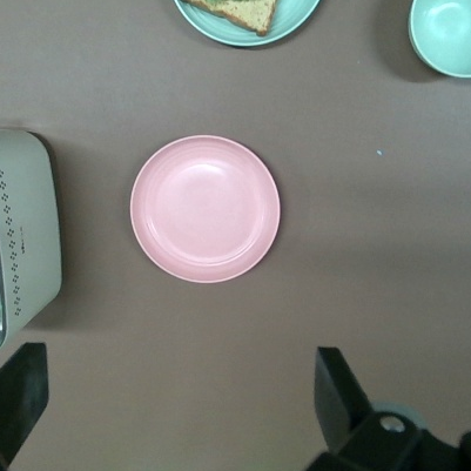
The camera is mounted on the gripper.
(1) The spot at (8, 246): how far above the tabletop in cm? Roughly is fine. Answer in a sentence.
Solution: Its height is 15 cm.
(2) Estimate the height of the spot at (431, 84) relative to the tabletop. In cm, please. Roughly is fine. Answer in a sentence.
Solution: Its height is 0 cm.
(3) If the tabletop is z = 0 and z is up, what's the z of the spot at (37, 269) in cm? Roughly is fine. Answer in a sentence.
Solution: Its height is 9 cm.
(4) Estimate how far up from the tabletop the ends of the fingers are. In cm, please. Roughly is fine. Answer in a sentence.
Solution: The tips are 46 cm up.
